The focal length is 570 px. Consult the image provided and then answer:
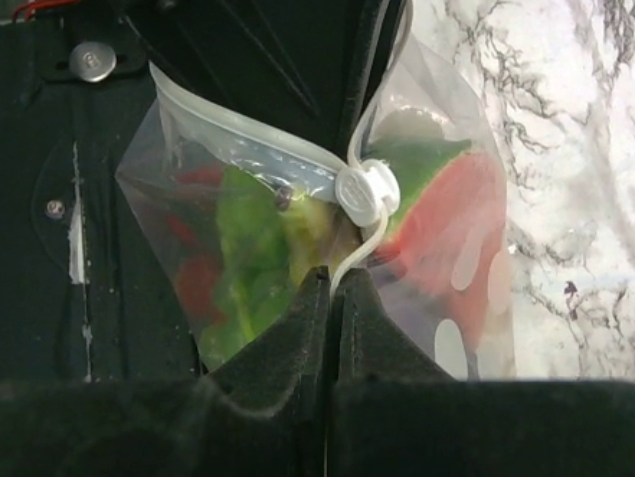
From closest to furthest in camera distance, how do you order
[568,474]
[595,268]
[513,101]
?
[568,474], [595,268], [513,101]

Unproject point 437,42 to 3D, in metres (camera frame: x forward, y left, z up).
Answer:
(0.392, -0.086, 0.141)

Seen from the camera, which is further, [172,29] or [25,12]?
[25,12]

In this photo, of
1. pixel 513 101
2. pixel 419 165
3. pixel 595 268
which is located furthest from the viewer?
pixel 513 101

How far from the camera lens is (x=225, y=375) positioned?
8.1cm

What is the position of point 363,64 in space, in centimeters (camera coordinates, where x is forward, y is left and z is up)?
(13.4, -1.1, 4.2)

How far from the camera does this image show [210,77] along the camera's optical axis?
0.477ft

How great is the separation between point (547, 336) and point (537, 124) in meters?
0.146

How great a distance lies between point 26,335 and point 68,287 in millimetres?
35

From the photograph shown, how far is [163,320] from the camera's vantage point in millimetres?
356

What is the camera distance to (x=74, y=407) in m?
0.034

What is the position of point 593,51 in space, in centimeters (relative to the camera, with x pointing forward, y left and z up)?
(39.2, -20.4, 13.8)

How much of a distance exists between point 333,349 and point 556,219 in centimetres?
31.6

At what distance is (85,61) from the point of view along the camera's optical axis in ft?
1.249

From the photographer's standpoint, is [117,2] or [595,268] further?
[595,268]

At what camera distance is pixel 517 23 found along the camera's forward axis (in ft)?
1.300

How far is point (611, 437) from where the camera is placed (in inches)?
1.18

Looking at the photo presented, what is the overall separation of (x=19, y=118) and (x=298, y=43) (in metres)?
0.308

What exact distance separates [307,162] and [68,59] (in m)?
0.298

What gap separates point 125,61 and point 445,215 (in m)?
0.283

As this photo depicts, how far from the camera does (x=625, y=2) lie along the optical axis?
0.400 m

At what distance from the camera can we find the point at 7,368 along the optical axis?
1.144 ft
